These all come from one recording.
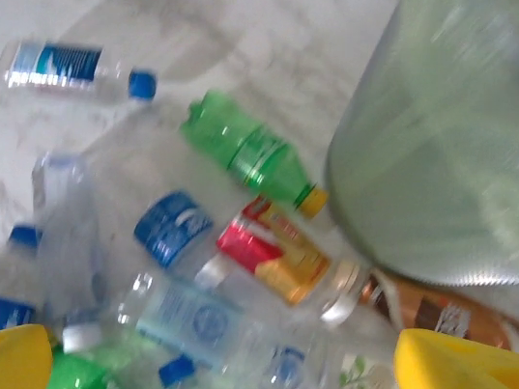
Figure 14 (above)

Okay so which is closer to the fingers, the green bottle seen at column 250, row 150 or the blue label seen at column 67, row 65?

The green bottle is the closer one.

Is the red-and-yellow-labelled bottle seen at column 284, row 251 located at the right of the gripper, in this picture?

Yes

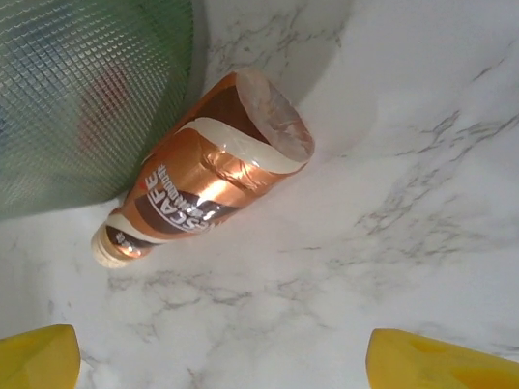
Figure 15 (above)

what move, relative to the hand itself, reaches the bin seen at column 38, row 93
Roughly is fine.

7 cm to the left, 5 cm up and 8 cm forward, relative to the hand.

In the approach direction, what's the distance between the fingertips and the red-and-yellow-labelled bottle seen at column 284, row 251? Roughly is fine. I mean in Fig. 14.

It's 21 cm.

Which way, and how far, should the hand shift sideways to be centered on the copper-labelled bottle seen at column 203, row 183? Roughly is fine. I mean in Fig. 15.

I'd say 1 cm to the left.

